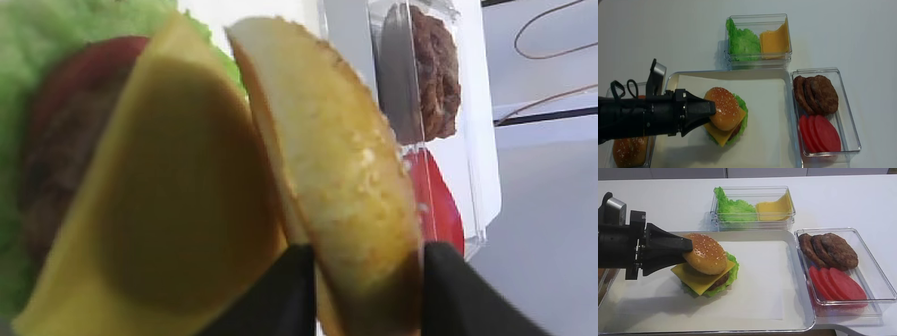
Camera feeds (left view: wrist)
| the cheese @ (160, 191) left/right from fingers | Left by 49 mm |
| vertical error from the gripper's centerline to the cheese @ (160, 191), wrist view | Up by 18 mm |
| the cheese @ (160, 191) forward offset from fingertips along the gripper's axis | 20 mm |
